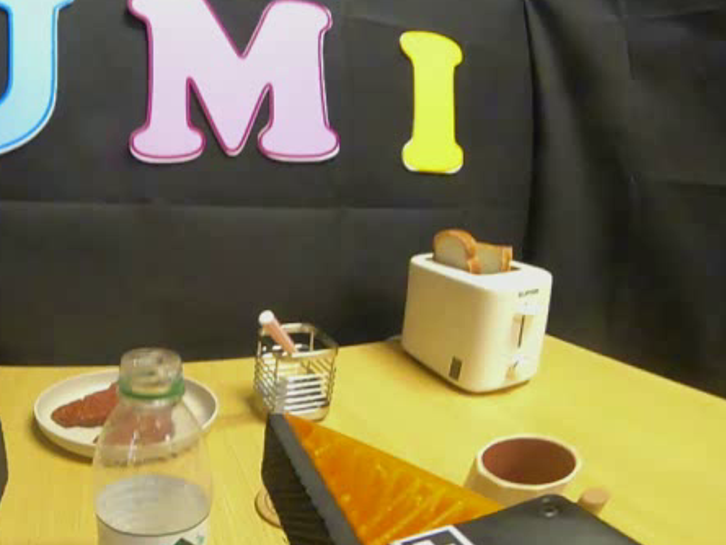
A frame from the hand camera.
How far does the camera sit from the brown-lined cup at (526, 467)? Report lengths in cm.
35.8 cm
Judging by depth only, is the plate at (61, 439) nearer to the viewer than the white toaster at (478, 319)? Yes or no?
Yes
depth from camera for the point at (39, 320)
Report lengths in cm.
63.3 cm
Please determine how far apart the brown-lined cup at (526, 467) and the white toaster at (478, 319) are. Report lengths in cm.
30.5 cm
